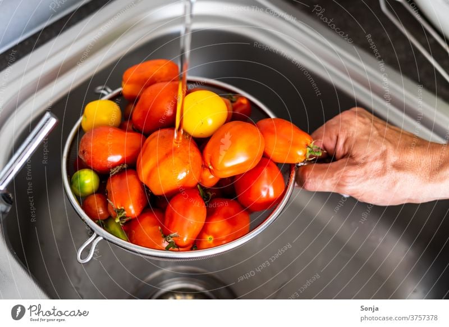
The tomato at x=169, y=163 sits 58.7 centimeters from the camera.
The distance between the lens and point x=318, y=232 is 77.1 centimeters.
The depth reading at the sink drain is 71.5 centimeters.
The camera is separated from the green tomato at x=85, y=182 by 62.1 centimeters.
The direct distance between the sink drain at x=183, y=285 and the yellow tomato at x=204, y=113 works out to 21.9 centimeters.
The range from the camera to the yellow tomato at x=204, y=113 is 61.6 centimeters.
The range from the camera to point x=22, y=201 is 66.6 centimeters.
